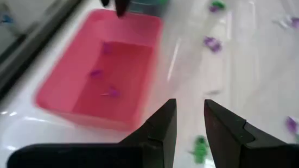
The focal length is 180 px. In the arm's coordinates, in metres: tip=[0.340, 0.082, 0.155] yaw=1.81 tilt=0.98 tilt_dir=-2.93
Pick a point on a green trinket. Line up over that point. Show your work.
Green trinket: pixel (200, 150)
Where the gripper would land: (177, 158)
Offset right in the image ≈ 0.030 m
Offset up in the image ≈ 0.010 m
Image right, in the arm's axes = (cos(yaw), sin(yaw)) = (cos(1.81), sin(1.81)) = (-0.237, 0.972)
Image up, in the arm's axes = (-sin(yaw), cos(yaw)) = (-0.972, -0.237)
Move = offset right × image right + offset up × image up = 0.030 × (-0.237, 0.972) + 0.010 × (-0.972, -0.237) = (-0.017, 0.027) m
Goal = tip + move = (0.340, 0.082) + (-0.017, 0.027) = (0.323, 0.109) m
Length of the move = √((-0.017)² + 0.027²) = 0.032 m
Lined up to begin with (within 0.02 m)? 0.032 ≥ 0.02, so no
